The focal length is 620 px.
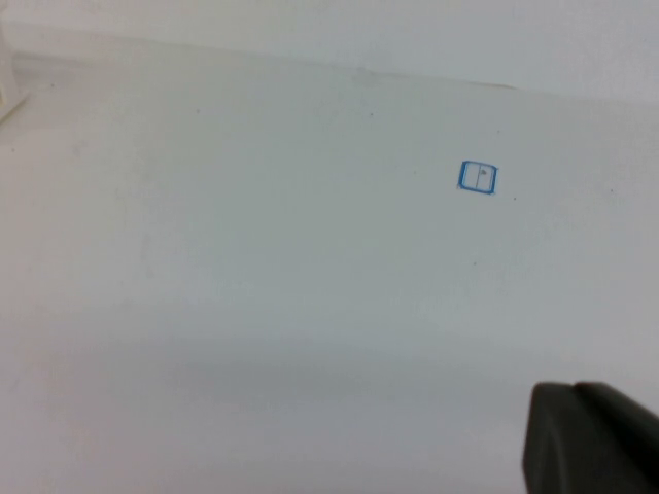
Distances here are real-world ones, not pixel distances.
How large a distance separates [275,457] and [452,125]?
30.9 centimetres

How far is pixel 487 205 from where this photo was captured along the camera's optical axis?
41.3 centimetres

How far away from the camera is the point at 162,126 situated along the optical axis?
43.1cm

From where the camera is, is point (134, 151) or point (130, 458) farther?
point (134, 151)

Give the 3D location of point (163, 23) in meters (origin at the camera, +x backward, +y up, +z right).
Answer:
(-0.514, 0.190, -0.129)

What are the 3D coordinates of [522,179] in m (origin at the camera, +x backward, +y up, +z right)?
(-0.440, 0.053, 0.142)

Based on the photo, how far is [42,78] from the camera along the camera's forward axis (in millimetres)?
455

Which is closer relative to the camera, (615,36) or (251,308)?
(251,308)

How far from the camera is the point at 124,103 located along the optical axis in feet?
1.46

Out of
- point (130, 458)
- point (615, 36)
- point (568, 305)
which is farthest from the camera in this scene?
point (615, 36)

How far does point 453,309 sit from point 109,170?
0.23m

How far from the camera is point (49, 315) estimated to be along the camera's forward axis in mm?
305

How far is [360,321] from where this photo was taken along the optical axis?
12.90 inches

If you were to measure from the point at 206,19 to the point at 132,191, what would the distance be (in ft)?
0.67

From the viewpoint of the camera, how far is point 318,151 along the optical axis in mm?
434

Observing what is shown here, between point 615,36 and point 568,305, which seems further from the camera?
point 615,36

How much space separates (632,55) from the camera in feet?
1.69

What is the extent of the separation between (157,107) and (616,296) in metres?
0.33

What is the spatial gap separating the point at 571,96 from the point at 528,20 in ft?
0.27

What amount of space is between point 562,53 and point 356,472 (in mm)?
406

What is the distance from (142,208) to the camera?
0.37 meters

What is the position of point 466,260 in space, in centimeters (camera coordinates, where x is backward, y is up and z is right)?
(-37.2, -0.4, 8.7)

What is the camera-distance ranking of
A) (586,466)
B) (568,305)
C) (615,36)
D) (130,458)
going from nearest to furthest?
1. (586,466)
2. (130,458)
3. (568,305)
4. (615,36)
